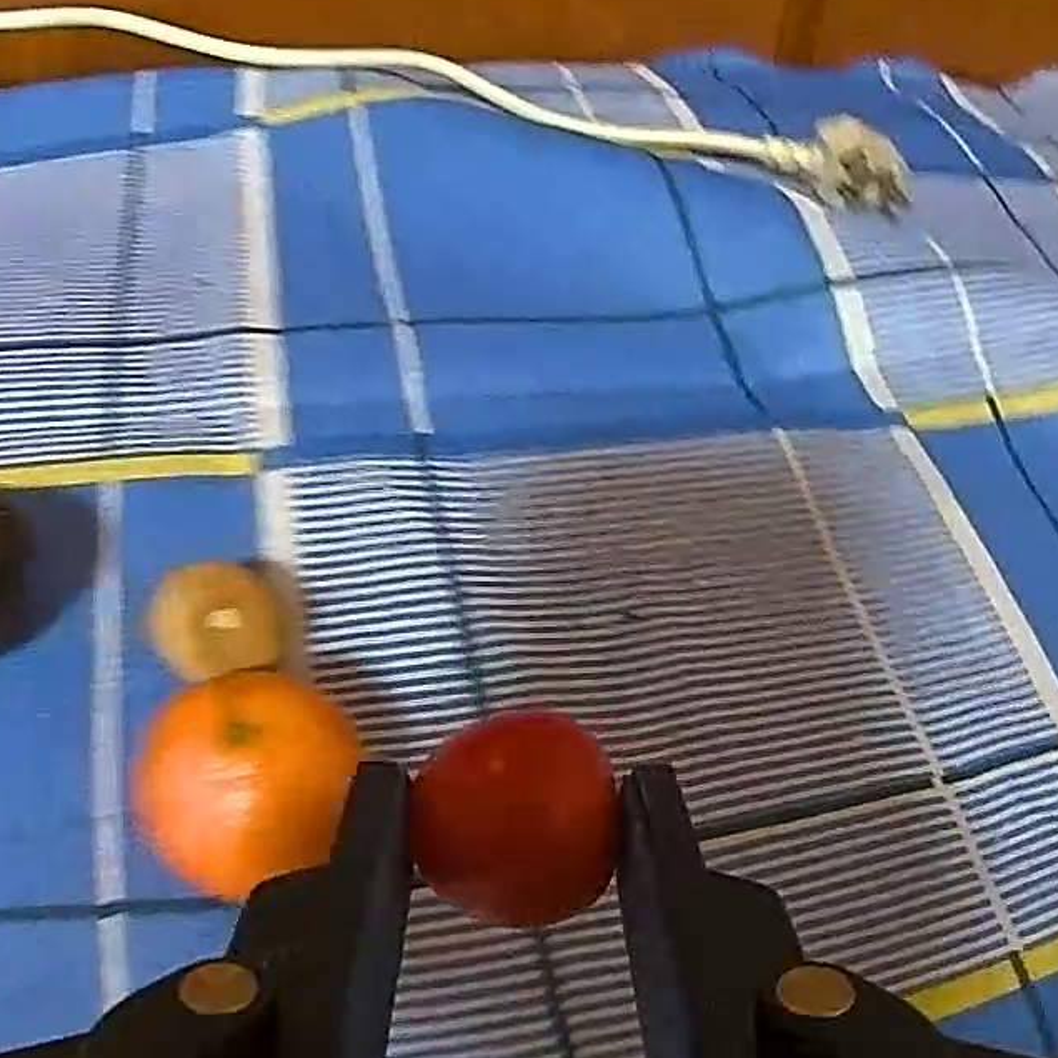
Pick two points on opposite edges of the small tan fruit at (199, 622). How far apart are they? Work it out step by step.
Physical size ≈ 2.6 cm
Opposite edges: (149, 632), (280, 606)
Size in the image = √((280 − 149)² + (632 − 606)²) = 134 px
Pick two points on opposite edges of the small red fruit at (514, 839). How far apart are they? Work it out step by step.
Physical size ≈ 2.6 cm
Opposite edges: (514, 712), (514, 927)
Size in the image = 927 − 712 = 215 px
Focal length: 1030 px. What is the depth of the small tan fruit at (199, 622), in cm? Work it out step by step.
Depth = focal length × physical size ÷ size in the image = 1030 × 2.6 ÷ 134 = 20.0 cm
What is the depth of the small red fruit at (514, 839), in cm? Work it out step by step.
Depth = focal length × physical size ÷ size in the image = 1030 × 2.6 ÷ 215 = 12.5 cm
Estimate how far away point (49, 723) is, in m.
0.188
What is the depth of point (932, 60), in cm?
44.9
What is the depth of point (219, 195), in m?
0.305
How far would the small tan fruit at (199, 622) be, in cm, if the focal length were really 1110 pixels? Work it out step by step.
Depth = focal length × physical size ÷ size in the image = 1110 × 2.6 ÷ 134 = 21.5 cm
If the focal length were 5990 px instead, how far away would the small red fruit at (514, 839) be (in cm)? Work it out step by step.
Depth = focal length × physical size ÷ size in the image = 5990 × 2.6 ÷ 215 = 72.4 cm
